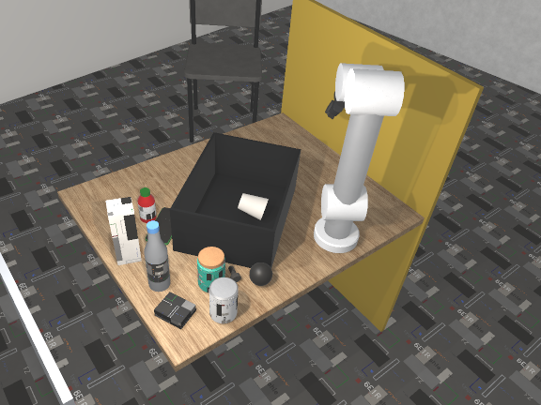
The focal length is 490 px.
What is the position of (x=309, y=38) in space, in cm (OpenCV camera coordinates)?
(14.2, -59.8, 180.7)

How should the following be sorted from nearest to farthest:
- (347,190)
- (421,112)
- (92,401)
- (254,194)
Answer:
(347,190)
(421,112)
(254,194)
(92,401)

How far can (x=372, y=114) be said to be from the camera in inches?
47.04

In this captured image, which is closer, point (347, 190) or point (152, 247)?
point (152, 247)

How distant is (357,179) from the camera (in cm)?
134.9

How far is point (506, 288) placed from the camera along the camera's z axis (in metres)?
2.362

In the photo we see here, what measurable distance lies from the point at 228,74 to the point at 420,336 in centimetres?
170.1

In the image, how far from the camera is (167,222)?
1.553m

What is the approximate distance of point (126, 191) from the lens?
165.8 centimetres

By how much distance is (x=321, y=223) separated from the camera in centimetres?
156.5

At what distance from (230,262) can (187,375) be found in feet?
2.293

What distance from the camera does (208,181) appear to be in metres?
1.700

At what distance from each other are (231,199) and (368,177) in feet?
1.715

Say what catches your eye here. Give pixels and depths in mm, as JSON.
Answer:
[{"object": "bottle", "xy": [146, 205], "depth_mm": 1507}, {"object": "can", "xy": [224, 300], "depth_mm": 1229}, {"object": "cup", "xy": [253, 205], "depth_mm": 1547}]

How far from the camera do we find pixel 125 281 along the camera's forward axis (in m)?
1.379

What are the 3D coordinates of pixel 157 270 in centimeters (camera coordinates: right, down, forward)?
(-29.9, 18.0, 130.1)

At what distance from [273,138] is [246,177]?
289 mm

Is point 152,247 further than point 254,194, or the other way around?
point 254,194
